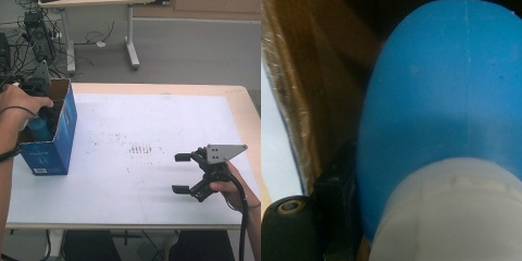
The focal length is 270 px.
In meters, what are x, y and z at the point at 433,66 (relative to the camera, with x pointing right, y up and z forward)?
(0.011, 0.016, 0.069)

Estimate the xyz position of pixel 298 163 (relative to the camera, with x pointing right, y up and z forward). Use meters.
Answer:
(-0.023, -0.008, 0.071)

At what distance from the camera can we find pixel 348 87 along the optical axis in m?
0.109

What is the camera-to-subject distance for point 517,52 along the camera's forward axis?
69 mm

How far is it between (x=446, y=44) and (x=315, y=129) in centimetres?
4.8

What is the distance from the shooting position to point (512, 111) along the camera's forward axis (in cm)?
6.6

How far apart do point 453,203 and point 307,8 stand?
82 mm

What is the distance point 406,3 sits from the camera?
8.69 inches

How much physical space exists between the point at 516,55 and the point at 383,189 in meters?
0.050

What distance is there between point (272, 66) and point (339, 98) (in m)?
0.025

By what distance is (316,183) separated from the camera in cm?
7.1

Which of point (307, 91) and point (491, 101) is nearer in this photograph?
point (491, 101)

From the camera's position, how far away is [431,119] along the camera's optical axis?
6.7cm

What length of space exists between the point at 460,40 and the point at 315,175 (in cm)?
5.2

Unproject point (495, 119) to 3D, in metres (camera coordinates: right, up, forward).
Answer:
(0.026, 0.003, 0.065)

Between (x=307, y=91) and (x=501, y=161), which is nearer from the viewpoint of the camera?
(x=501, y=161)

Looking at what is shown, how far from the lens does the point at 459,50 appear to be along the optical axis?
6.8 centimetres

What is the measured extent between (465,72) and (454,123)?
0.043 feet

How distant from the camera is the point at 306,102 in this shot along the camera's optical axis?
0.280 ft

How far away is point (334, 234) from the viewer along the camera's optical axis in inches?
2.87

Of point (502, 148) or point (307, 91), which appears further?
point (307, 91)
